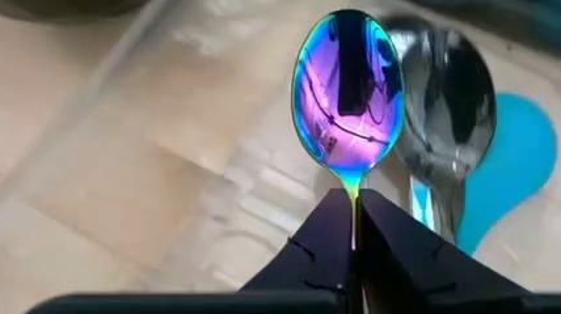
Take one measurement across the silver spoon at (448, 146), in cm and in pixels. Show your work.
Real span ≈ 7.6 cm
Opposite edges: (433, 25), (458, 228)
Span in the image = sqrt((458 - 433)^2 + (228 - 25)^2) = 205 px
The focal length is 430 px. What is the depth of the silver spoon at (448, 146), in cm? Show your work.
Distance from the camera = focal length * real span / span in the image = 430 * 7.6 / 205 = 15.9 cm
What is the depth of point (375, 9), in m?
0.197
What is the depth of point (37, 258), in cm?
17.2
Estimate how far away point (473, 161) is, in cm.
14.8
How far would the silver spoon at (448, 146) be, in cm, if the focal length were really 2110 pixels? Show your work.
Distance from the camera = focal length * real span / span in the image = 2110 * 7.6 / 205 = 78.2 cm
